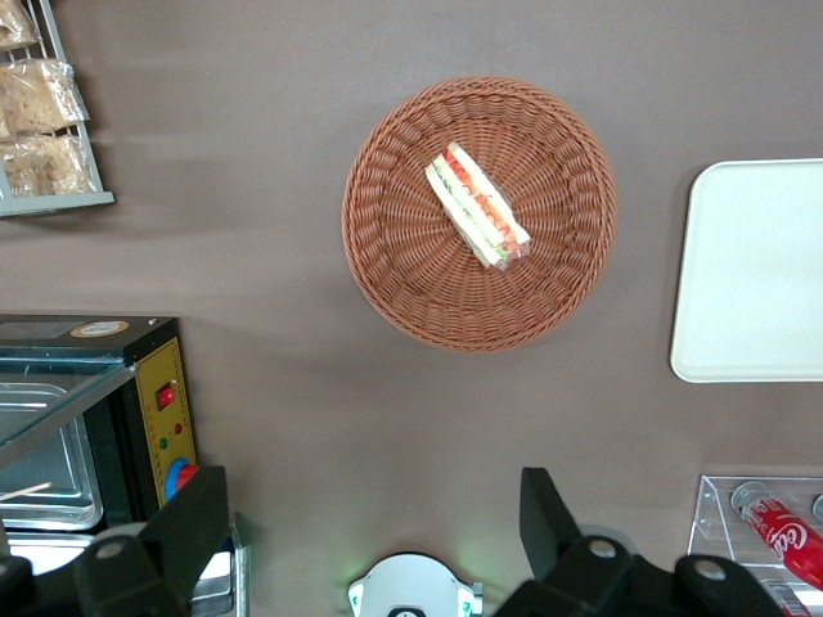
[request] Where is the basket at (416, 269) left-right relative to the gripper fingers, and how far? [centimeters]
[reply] right: 1.6 cm
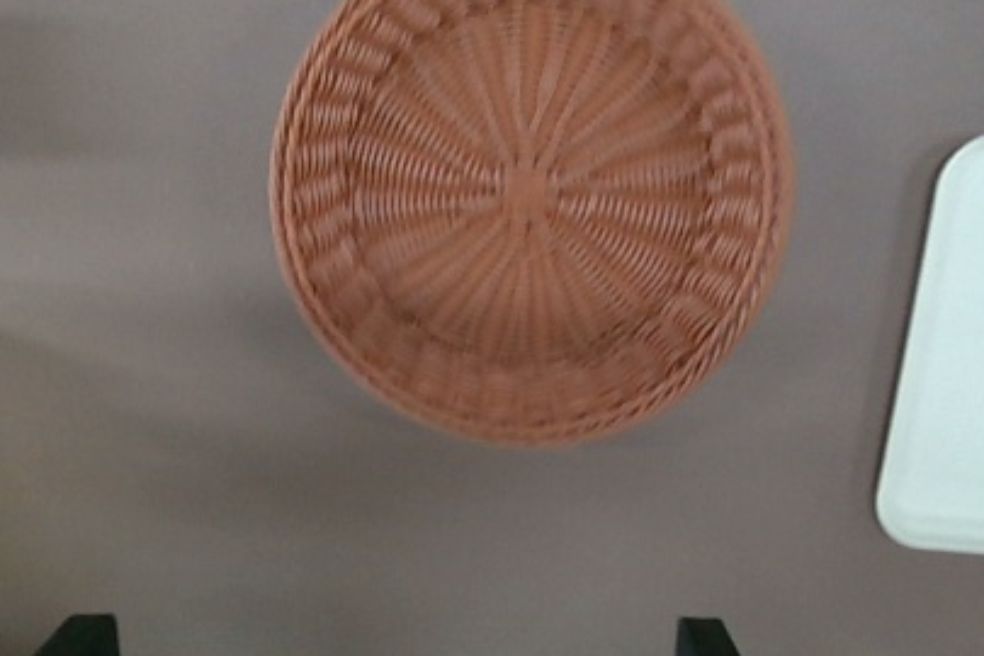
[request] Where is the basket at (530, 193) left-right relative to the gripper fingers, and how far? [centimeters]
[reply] right: 4.8 cm
